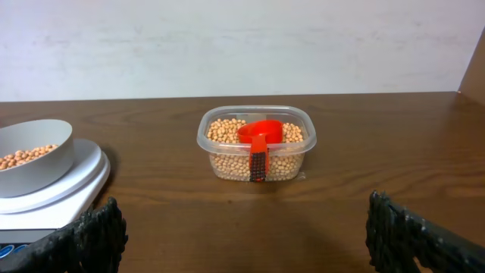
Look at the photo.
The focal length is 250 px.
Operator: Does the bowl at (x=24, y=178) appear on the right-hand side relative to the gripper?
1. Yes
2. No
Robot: 2.
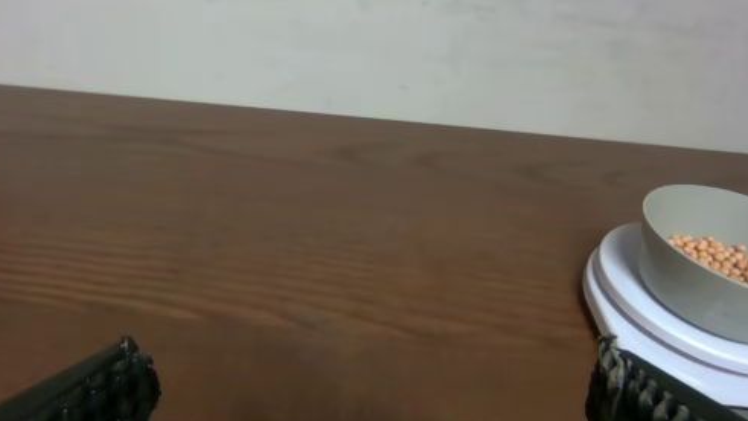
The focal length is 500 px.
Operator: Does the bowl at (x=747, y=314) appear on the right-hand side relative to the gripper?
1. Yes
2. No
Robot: 1.
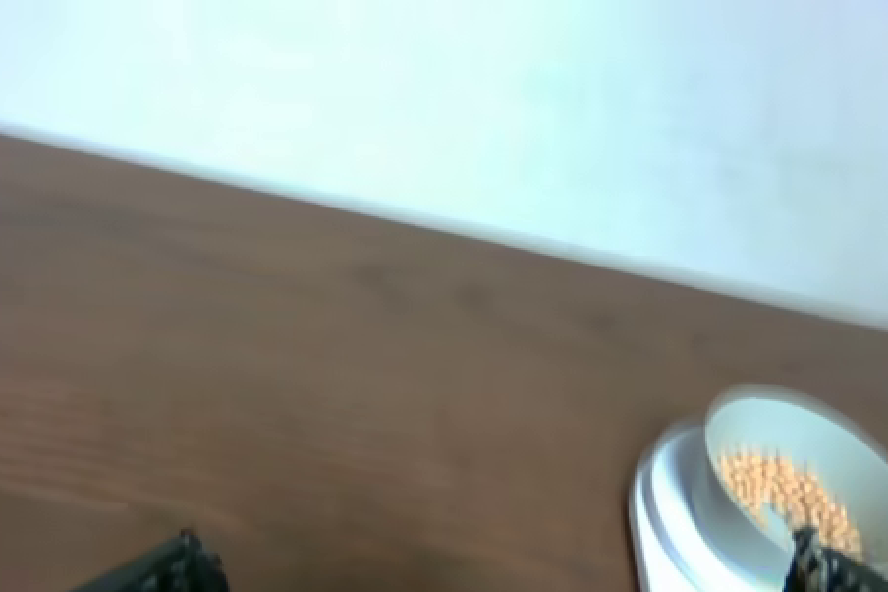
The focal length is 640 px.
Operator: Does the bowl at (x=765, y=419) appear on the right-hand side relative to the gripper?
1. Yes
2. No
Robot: 1.
